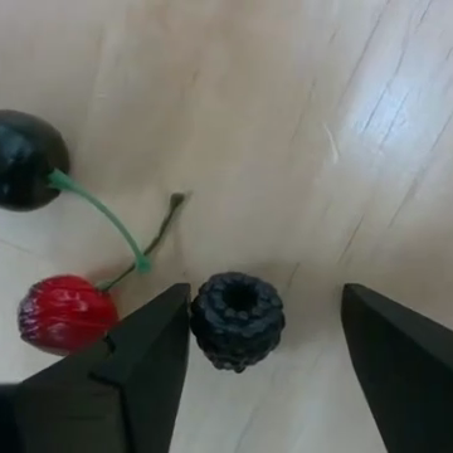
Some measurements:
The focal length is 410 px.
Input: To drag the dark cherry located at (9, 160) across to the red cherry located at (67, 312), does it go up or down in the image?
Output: down
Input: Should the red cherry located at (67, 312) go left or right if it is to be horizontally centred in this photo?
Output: right
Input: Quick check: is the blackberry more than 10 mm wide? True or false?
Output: true
